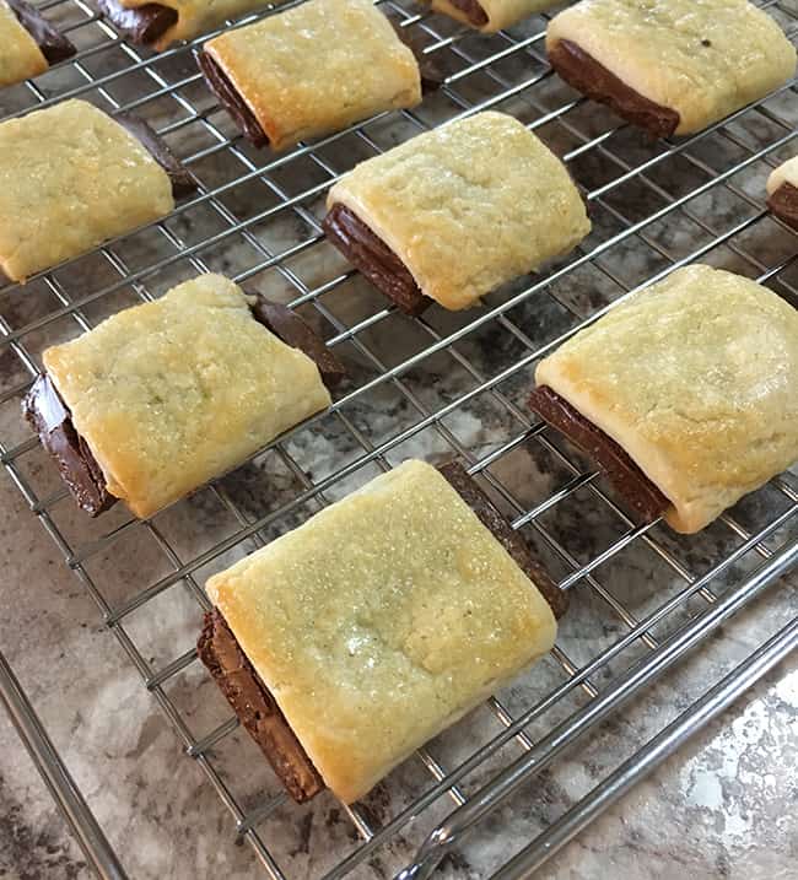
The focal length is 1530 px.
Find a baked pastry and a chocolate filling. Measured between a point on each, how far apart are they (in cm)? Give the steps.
Baked pastry: at (370, 630), depth ≈ 28.7 cm
Chocolate filling: at (267, 705), depth ≈ 28.4 cm
Offset across the image ≈ 2.3 cm
Depth offset = 28.7 - 28.4 = 0.3 cm
Total distance = √(offset across the image² + depth offset²) = √(2.3² + 0.3²) = 2.3 cm
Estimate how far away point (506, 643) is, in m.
0.289
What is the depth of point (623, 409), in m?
0.312
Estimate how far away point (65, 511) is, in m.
0.331
